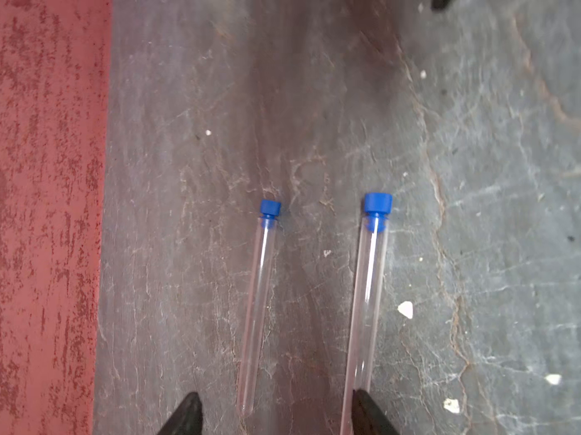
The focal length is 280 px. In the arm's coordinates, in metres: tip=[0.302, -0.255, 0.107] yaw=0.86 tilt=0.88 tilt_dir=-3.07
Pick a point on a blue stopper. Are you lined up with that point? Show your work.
Blue stopper: pixel (377, 204)
Spot straight below the gripper: (382, 350)
Error right in the picture ≈ 0.005 m
Error up in the picture ≈ 0.081 m
Picture right, in the arm's axes = (cos(yaw), sin(yaw)) = (cos(0.86), sin(0.86)) = (0.652, 0.758)
Picture up, in the arm's axes = (-sin(yaw), cos(yaw)) = (-0.758, 0.652)
Move = error right × picture right + error up × picture up = 0.005 × (0.652, 0.758) + 0.081 × (-0.758, 0.652) = (-0.058, 0.057) m
Target = tip + move = (0.302, -0.255) + (-0.058, 0.057) = (0.244, -0.198) m
Length of the move = √((-0.058)² + 0.057²) = 0.081 m
Lined up (within 0.02 m)? 0.081 ≥ 0.02, so no
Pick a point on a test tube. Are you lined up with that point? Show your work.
Test tube: pixel (269, 208)
Spot straight below the gripper: (382, 350)
Error right in the picture ≈ -0.079 m
Error up in the picture ≈ 0.092 m
Picture right, in the arm's axes = (cos(yaw), sin(yaw)) = (cos(0.86), sin(0.86)) = (0.652, 0.758)
Picture up, in the arm's axes = (-sin(yaw), cos(yaw)) = (-0.758, 0.652)
Move = error right × picture right + error up × picture up = -0.079 × (0.652, 0.758) + 0.092 × (-0.758, 0.652) = (-0.121, 0.000) m
Target = tip + move = (0.302, -0.255) + (-0.121, 0.000) = (0.181, -0.255) m
Length of the move = √((-0.121)² + 0.000²) = 0.121 m
Lined up (within 0.02 m)? 0.121 ≥ 0.02, so no
